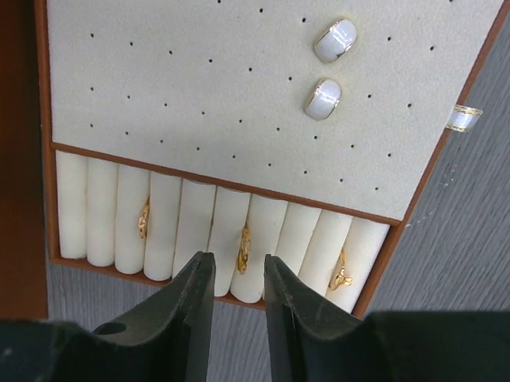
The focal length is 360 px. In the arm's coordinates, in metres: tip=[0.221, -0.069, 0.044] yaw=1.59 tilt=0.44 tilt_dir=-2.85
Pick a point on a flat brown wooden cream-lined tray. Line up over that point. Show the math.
Flat brown wooden cream-lined tray: at (182, 79)
Where the gripper would land: (241, 245)
Error right in the image ≈ -0.022 m
Error up in the image ≈ 0.069 m
Image right, in the arm's axes = (cos(yaw), sin(yaw)) = (cos(1.59), sin(1.59)) = (-0.019, 1.000)
Image up, in the arm's axes = (-sin(yaw), cos(yaw)) = (-1.000, -0.019)
Move = error right · image right + error up · image up = -0.022 · (-0.019, 1.000) + 0.069 · (-1.000, -0.019) = (-0.069, -0.023) m
New position = tip + move = (0.221, -0.069) + (-0.069, -0.023) = (0.152, -0.092) m
Length of the move = √((-0.069)² + (-0.023)²) = 0.073 m
Lined up before the move (within 0.02 m)? 0.073 ≥ 0.02, so no
